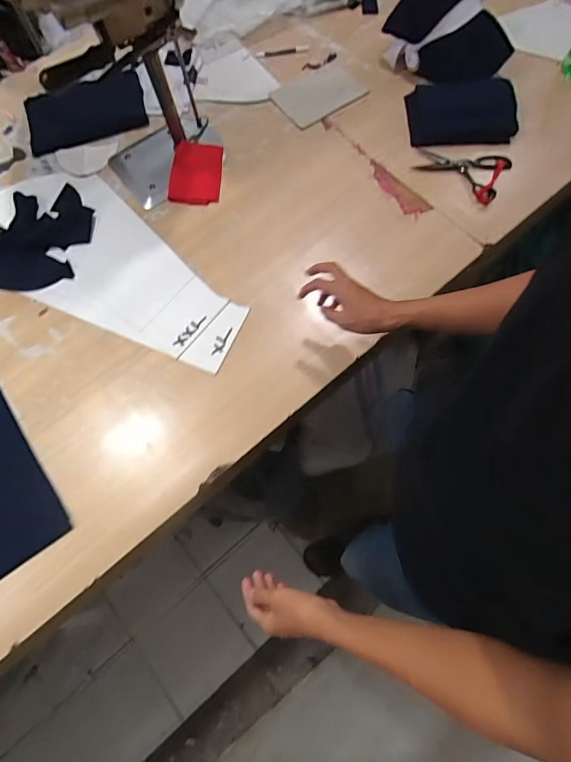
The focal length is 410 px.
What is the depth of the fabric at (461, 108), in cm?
101.2
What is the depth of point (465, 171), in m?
0.955
